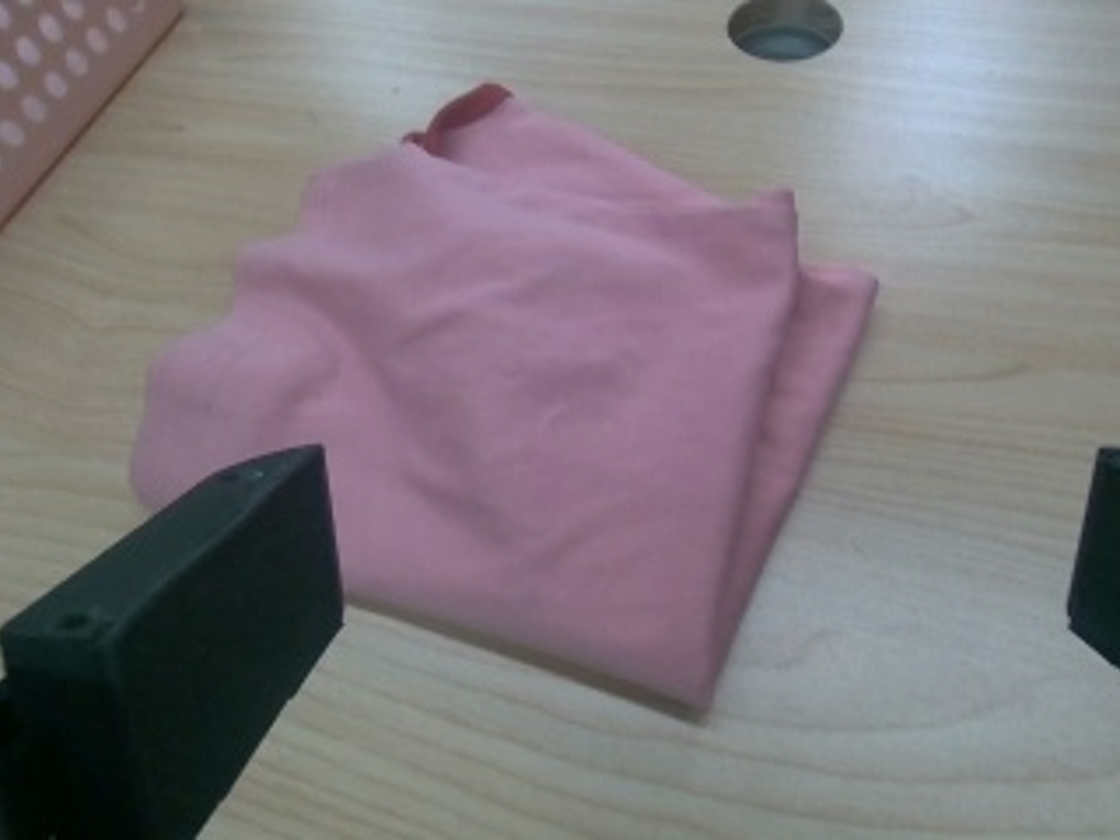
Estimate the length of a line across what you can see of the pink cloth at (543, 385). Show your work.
Real size ≈ 20.0 cm
Endpoints: (235, 273), (801, 480)
Size in the image = √((801 - 235)² + (480 - 273)²) = 603 px
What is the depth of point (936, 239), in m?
0.267
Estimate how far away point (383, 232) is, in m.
0.253
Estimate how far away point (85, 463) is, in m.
0.252
